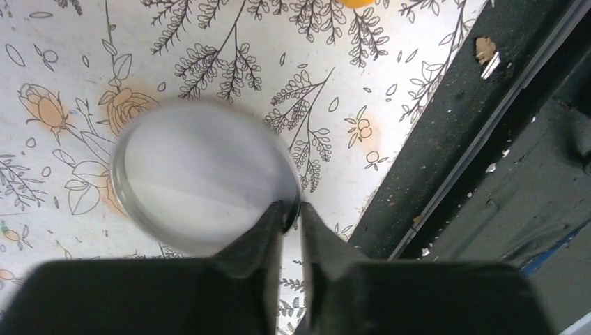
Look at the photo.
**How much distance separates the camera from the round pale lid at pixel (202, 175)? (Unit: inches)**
Roughly 5.5 in.

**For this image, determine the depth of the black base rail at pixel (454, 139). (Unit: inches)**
It's 5.8 in away.

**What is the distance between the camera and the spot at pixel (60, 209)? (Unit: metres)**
Roughly 0.157 m.

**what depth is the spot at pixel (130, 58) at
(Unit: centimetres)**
About 11.6 cm.

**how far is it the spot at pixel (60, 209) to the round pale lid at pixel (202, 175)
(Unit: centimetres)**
Straight line: 8.5 cm.

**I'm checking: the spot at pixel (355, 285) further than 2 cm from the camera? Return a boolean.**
true

